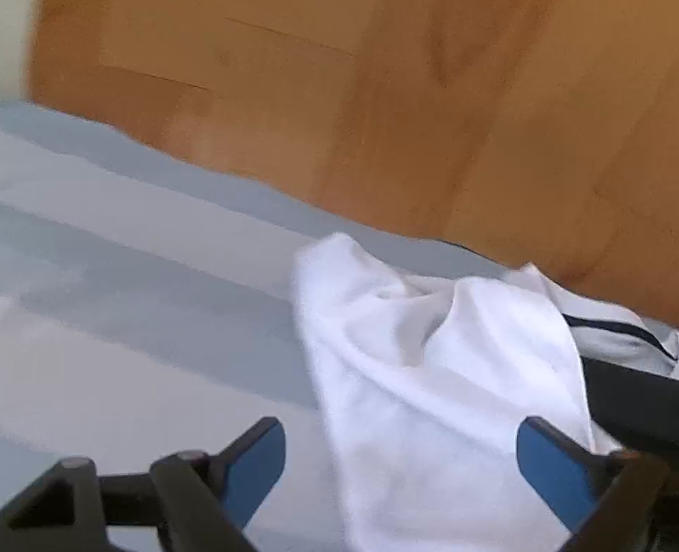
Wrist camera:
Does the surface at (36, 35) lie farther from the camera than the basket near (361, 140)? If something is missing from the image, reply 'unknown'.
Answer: unknown
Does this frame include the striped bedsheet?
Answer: yes
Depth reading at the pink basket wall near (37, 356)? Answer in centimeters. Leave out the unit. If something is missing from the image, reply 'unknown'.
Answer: unknown
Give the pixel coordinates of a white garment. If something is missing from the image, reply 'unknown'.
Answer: (431, 385)
